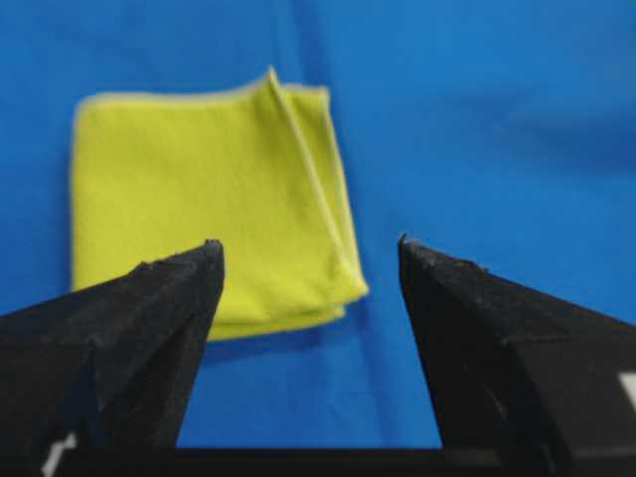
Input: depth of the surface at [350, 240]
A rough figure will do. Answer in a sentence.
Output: It's roughly 37 centimetres from the lens.
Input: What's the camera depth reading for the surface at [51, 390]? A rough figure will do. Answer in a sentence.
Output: The depth is 9 centimetres.
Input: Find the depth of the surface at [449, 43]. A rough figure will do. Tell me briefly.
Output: 44 centimetres from the camera.
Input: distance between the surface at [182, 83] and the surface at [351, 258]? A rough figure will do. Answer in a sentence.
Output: It comes to 17 centimetres.
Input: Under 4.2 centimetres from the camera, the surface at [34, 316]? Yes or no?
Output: no
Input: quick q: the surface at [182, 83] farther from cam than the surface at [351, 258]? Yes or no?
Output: yes
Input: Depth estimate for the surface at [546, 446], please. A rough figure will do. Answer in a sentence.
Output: I'd estimate 8 centimetres.
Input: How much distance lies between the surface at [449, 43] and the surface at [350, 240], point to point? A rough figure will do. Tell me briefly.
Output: Around 17 centimetres.
